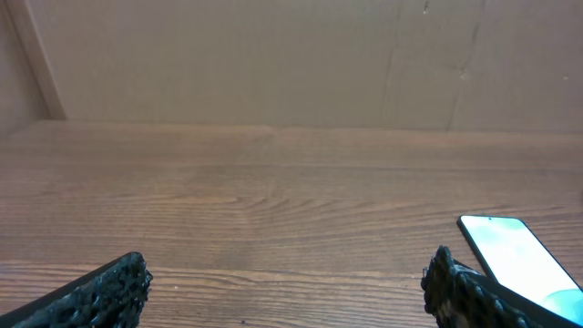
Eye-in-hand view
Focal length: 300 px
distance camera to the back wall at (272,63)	56.9 cm.
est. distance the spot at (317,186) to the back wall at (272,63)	27.4 cm.
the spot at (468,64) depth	56.0 cm.
